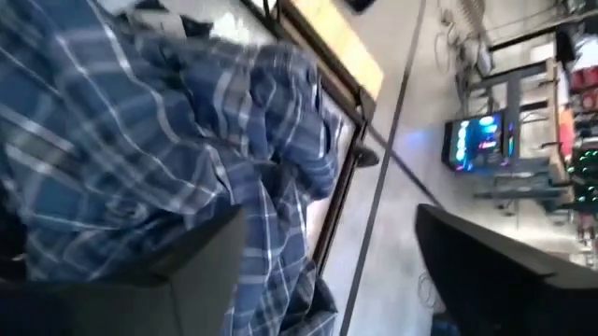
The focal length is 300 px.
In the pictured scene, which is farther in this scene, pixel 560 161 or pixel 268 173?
pixel 560 161

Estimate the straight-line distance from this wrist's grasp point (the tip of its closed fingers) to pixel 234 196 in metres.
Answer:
0.100

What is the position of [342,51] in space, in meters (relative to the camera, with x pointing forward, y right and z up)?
(0.605, 0.088, 0.232)

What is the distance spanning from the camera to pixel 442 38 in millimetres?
3267

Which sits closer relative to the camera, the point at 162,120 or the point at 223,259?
the point at 223,259

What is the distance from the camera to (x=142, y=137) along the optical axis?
173 mm

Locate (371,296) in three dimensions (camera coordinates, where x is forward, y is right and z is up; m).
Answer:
(2.012, 0.487, -0.850)

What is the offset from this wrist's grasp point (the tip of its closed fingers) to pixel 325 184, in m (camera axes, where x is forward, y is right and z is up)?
(0.142, 0.012, 0.005)

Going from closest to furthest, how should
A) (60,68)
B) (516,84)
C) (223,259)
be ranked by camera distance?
(223,259)
(60,68)
(516,84)

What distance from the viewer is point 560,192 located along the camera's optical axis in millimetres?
2937

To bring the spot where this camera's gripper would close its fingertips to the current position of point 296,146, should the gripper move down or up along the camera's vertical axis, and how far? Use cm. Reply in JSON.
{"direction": "up", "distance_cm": 3.4}

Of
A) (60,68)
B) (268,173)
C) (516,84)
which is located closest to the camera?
(60,68)

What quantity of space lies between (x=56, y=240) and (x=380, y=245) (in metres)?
2.153

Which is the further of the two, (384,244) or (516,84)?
(516,84)

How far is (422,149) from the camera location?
2.728 meters

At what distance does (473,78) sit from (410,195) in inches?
83.83

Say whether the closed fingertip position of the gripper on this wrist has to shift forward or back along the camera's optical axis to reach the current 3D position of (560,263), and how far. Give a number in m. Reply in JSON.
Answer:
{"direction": "back", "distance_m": 0.045}

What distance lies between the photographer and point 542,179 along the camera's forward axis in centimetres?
293.9

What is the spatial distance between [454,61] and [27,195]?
3986 mm

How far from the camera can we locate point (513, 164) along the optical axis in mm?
2786

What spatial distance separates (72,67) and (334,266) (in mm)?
1798

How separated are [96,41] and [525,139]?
11.596 feet

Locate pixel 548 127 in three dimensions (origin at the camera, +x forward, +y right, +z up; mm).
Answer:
(2795, 2329, 380)

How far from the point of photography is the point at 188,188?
0.578ft

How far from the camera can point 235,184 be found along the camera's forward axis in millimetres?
194

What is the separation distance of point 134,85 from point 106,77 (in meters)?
0.014

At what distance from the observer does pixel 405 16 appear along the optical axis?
2767 millimetres
